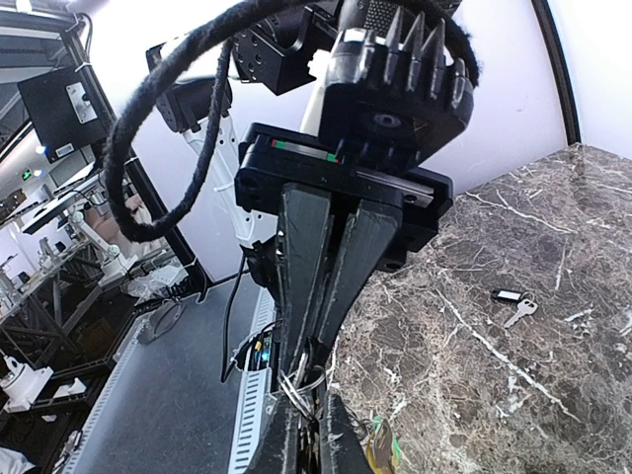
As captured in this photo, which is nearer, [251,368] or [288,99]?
[251,368]

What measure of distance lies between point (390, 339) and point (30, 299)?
3.43 m

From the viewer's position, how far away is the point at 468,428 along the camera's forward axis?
0.868 ft

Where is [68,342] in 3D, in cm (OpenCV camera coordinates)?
(-229.9, 101.0, 260.5)

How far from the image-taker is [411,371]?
0.36 m

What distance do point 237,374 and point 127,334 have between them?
0.46 meters

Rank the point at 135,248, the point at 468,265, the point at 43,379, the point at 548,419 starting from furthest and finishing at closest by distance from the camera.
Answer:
the point at 135,248, the point at 43,379, the point at 468,265, the point at 548,419

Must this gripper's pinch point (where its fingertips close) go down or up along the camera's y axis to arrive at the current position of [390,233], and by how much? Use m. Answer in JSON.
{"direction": "up", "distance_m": 0.053}

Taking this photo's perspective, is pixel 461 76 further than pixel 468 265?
No

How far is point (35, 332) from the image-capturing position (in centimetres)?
243.8

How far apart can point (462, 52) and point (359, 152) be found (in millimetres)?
46

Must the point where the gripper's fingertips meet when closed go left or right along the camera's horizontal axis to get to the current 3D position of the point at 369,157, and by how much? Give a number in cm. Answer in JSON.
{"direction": "right", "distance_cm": 2.0}

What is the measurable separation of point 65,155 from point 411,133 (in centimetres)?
85.8

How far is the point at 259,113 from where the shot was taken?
0.65m

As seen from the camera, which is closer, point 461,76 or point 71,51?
point 461,76

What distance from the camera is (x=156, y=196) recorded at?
0.71 m

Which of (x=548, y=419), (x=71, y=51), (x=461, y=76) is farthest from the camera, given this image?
(x=71, y=51)

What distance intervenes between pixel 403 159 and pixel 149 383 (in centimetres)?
62.1

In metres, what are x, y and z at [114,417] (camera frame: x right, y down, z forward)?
(-0.349, 0.325, 0.485)

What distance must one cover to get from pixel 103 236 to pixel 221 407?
3.395 feet

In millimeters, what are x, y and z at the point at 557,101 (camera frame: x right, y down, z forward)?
(620, -337, 631)

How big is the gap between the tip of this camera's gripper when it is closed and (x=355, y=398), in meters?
0.31

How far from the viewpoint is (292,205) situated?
0.431 ft

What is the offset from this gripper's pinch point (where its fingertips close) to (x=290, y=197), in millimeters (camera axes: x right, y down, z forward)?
(-7, -68, 38)

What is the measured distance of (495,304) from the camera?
0.38 m

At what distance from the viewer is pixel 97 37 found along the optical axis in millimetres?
552

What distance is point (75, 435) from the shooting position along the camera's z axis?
1.519ft
